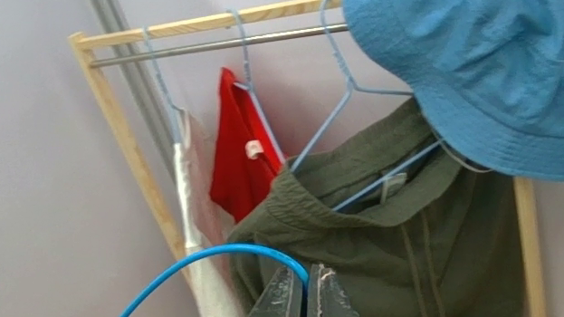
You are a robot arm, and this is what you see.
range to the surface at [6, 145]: 871 millimetres
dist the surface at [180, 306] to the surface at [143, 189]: 283 millimetres
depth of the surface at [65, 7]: 956 millimetres
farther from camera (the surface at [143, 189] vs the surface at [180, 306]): The surface at [180, 306]
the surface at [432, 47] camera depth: 573 millimetres
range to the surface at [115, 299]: 1014 millimetres
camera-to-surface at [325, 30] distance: 634 millimetres
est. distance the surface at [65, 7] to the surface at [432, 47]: 633 millimetres
